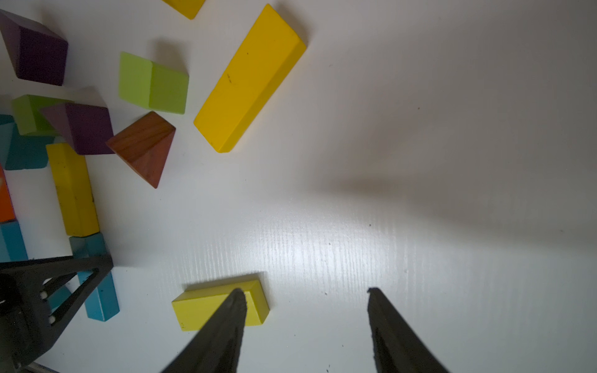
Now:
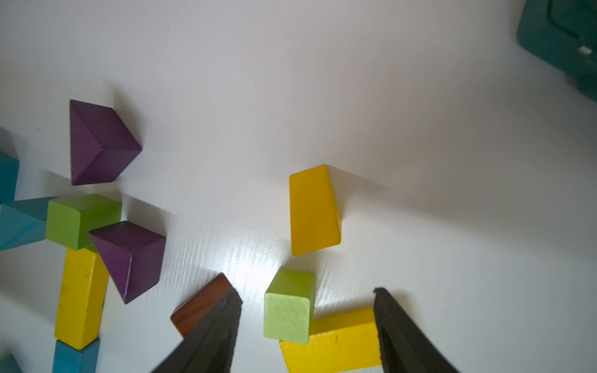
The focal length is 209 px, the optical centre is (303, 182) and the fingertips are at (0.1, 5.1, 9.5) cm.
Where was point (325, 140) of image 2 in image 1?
out of view
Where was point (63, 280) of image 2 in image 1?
[54, 181]
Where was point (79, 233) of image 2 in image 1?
[33, 115]
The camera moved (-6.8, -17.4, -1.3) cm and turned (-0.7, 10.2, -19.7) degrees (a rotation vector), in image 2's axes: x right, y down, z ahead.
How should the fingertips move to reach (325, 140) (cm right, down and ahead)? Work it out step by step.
Same point in image 1: out of view, so can't triangulate
Estimated depth ≈ 15.0 cm
Right of the camera ≈ 1.6 cm
Down from the camera ≈ -2.8 cm
Offset = (right, down, depth) − fingertips = (1.6, -2.8, 15.0) − (0.1, 5.1, 9.5) = (1.5, -7.9, 5.5) cm
Between the fingers? no
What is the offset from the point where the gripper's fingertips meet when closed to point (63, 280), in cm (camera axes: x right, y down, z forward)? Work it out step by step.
Same point in image 1: (54, 181)
Lens distortion: small
Corrected for the turn = (54, 181) rotated by (0.7, -10.2, 19.7) degrees = (-40, 62)
Shift in y = 62 − 280 = -218 px
Pixels from centre = 62 − 182 = -120 px
Depth = (focal length × move down − pixels from centre × move ahead) / shift = (209 × (-17.4) − (-120) × (-1.3)) / (-218) = (-3636.6 − 156) / (-218) = -3792.6 / (-218) = 17.4 cm
Right of the camera ≈ -20.0 cm
Down from the camera ≈ 7.6 cm
Offset = (right, down, depth) − fingertips = (-20.0, 7.6, 17.4) − (0.1, 5.1, 9.5) = (-20.1, 2.5, 7.9) cm
Between the fingers? no
